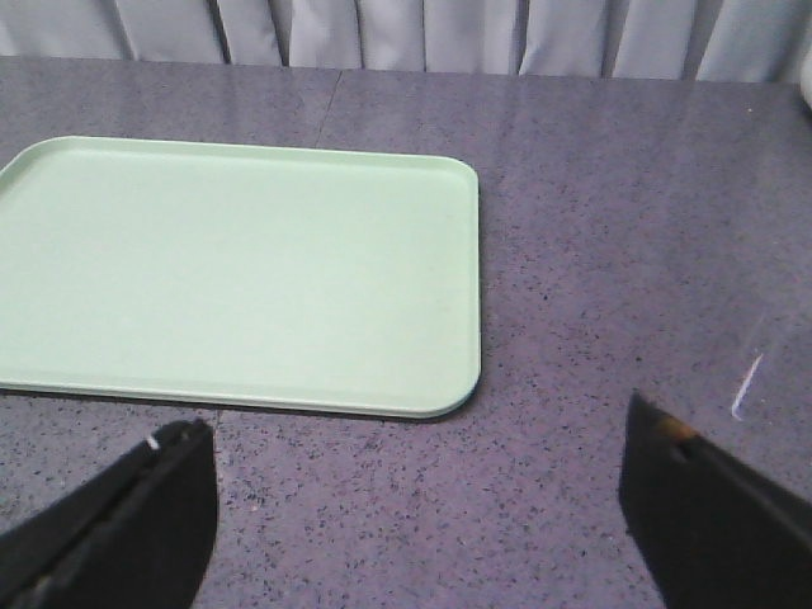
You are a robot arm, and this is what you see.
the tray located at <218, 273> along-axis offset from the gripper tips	29.8 cm.
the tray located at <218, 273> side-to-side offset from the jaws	Left by 12.8 cm.
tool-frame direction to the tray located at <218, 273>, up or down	Down.
